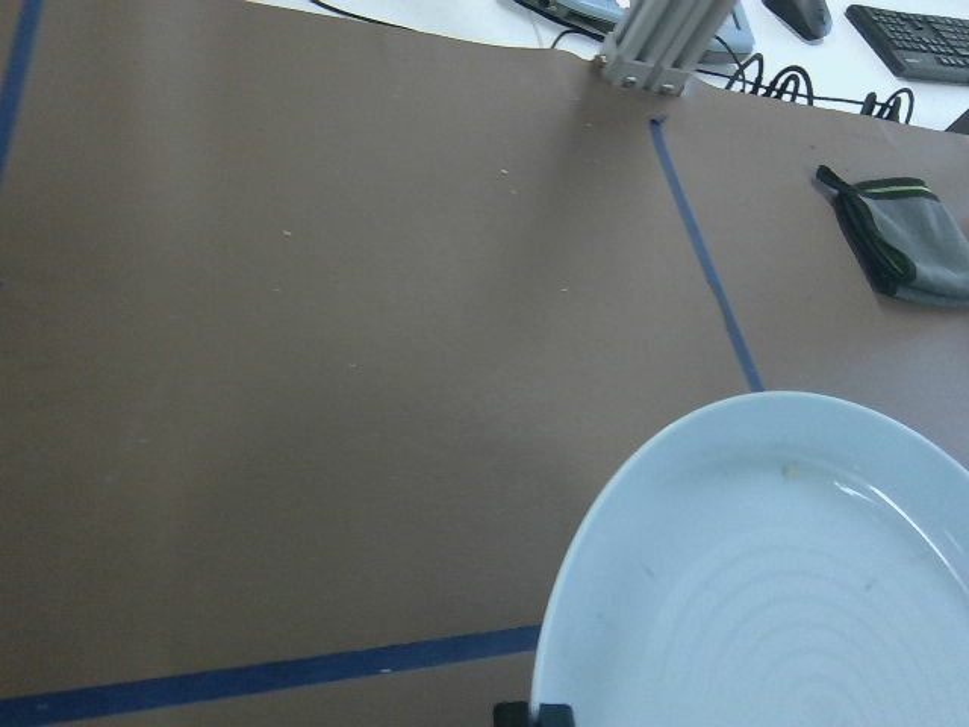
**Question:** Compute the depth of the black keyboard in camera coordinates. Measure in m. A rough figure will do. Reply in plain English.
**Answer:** The distance from the camera to the black keyboard is 0.84 m.

